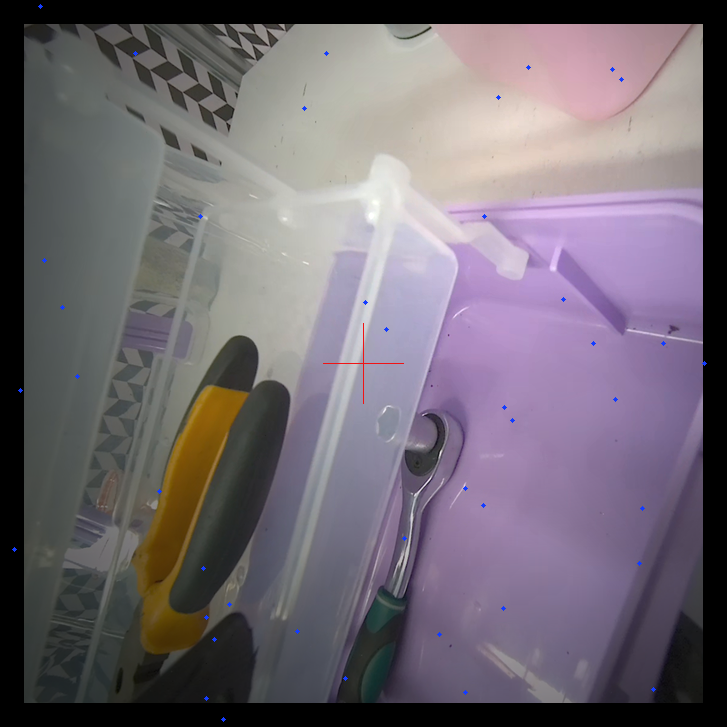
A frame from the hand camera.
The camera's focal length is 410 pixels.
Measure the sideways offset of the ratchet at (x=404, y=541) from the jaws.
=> Probably 0.2 in to the left.
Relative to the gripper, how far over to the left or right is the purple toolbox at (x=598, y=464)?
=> 2.6 in to the right or so.
